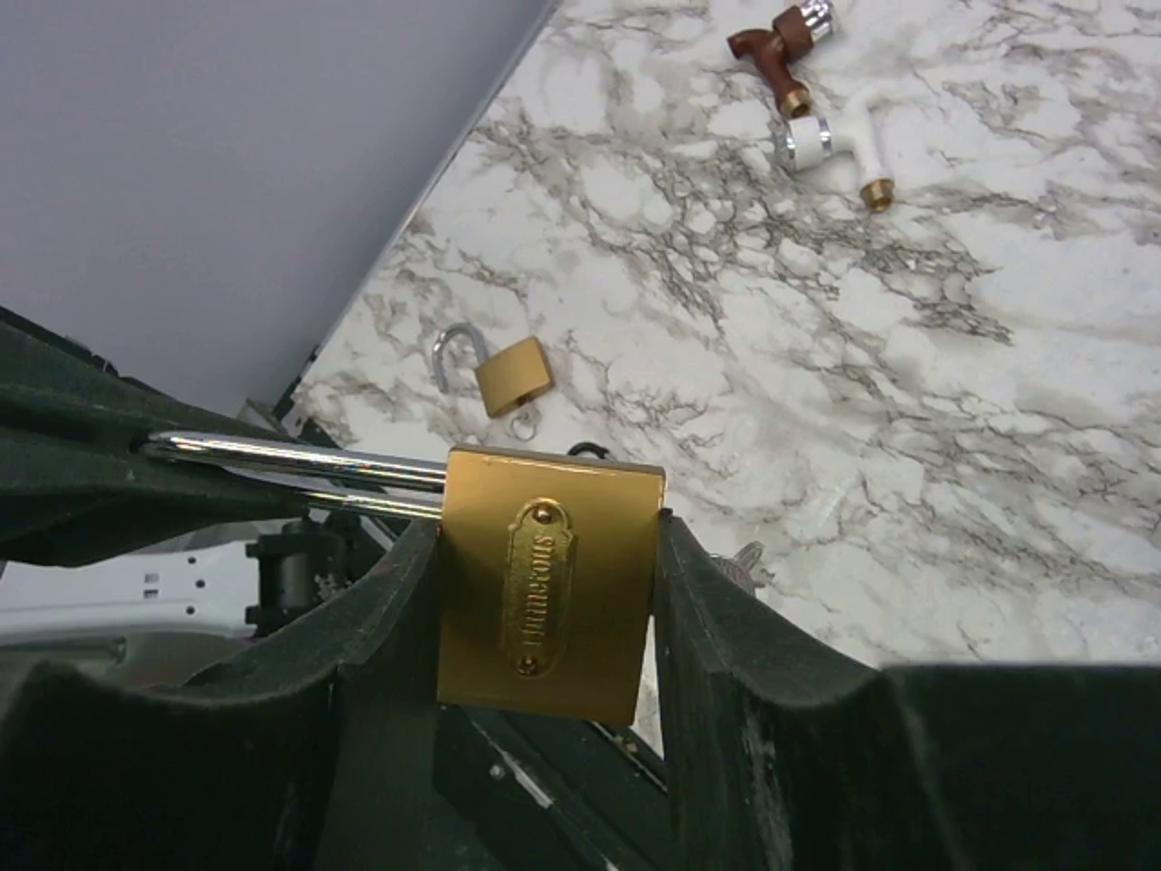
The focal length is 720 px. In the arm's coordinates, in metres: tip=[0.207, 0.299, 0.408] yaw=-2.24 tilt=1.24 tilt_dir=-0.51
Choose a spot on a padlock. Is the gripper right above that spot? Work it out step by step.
Padlock: at (548, 585)
Going straight down, the gripper lands at: (556, 533)
Offset right in the picture ≈ -0.002 m
Offset up in the picture ≈ -0.010 m
Picture right, in the arm's axes = (cos(yaw), sin(yaw)) = (cos(-2.24), sin(-2.24)) = (-0.620, -0.784)
Picture up, in the arm's axes = (-sin(yaw), cos(yaw)) = (0.784, -0.620)
Move = offset right × picture right + offset up × picture up = -0.002 × (-0.620, -0.784) + (-0.010) × (0.784, -0.620) = (-0.007, 0.008) m
New position = tip + move = (0.207, 0.299) + (-0.007, 0.008) = (0.200, 0.307) m
Length of the move = √((-0.007)² + 0.008²) = 0.011 m
Lined up (within 0.02 m)? 0.011 < 0.02, so yes
